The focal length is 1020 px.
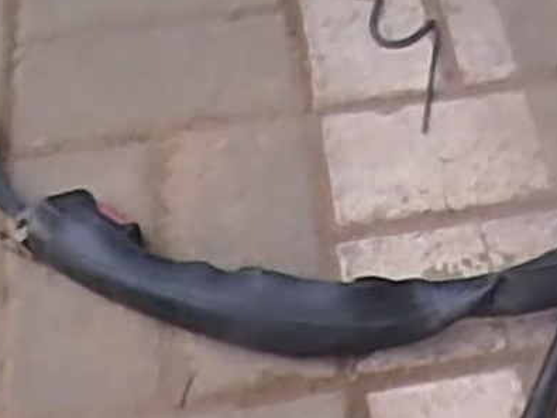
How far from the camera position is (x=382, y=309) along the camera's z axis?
0.55 meters

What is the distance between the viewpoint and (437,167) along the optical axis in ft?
2.14

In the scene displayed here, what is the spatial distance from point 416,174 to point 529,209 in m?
0.07

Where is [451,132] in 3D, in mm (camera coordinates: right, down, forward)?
(114, -51, 666)

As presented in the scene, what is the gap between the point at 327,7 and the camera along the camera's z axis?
2.410ft

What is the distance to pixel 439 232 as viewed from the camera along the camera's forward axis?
2.036ft

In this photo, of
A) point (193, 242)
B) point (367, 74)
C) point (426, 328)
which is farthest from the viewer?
point (367, 74)

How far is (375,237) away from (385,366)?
87mm

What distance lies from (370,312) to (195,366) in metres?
0.11

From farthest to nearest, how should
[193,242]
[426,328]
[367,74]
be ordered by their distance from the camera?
[367,74], [193,242], [426,328]

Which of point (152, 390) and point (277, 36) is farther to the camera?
point (277, 36)

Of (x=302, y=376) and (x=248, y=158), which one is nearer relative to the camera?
(x=302, y=376)

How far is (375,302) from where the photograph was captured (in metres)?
0.55

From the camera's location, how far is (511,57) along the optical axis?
27.63 inches

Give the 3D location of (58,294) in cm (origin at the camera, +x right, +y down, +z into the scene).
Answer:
(-13.1, 5.1, 62.2)

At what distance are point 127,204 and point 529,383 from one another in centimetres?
27.2

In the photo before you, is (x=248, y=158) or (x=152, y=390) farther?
(x=248, y=158)

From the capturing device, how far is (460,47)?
0.71 metres

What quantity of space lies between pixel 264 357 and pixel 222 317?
34 millimetres

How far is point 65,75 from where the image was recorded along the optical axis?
71.7 cm

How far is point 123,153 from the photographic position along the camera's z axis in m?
0.68

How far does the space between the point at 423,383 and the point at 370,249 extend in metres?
0.09

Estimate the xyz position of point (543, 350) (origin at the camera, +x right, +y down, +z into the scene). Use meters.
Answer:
(0.150, 0.080, 0.567)
